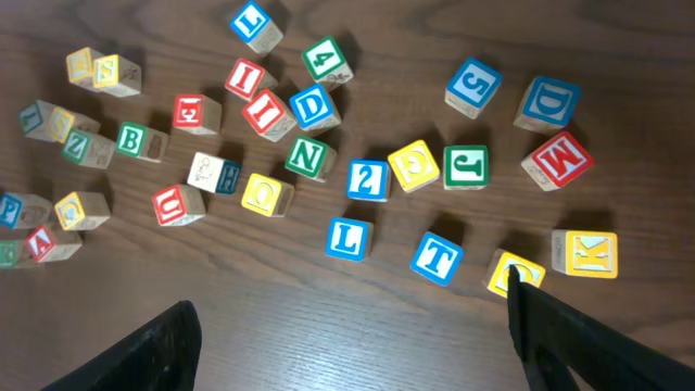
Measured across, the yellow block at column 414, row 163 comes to 3.1 centimetres.
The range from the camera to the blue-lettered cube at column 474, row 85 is 25.9 centimetres.
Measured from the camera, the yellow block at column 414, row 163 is 26.6 centimetres away.
